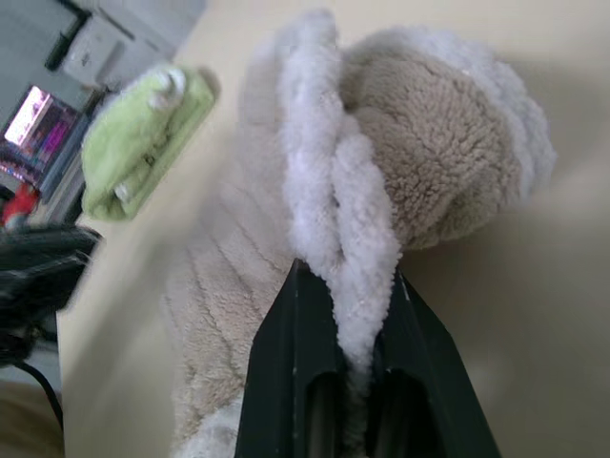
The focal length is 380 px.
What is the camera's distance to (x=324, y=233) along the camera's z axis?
0.066 meters

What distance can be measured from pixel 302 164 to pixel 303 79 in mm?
18

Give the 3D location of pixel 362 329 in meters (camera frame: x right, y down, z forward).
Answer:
(0.010, 0.016, 0.060)

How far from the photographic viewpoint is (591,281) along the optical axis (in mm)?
82

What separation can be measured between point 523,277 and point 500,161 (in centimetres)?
2.9

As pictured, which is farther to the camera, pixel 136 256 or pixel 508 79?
pixel 136 256

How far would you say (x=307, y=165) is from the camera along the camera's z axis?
0.068m

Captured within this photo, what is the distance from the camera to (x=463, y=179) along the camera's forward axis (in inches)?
3.11

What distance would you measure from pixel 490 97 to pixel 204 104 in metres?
0.308

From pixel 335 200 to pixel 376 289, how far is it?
0.055ft

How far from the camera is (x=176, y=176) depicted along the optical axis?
1.063ft

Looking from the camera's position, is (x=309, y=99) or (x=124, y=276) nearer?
(x=309, y=99)

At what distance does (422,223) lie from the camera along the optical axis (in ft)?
0.270

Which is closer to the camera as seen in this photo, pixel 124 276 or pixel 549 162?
pixel 549 162

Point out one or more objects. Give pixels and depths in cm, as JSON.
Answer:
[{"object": "white edging", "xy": [335, 192], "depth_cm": 6.6}]

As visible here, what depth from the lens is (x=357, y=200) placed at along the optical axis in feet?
0.202

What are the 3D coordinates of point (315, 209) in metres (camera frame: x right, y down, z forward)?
(0.003, -0.003, 0.067)

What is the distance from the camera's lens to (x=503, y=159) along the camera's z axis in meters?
0.079
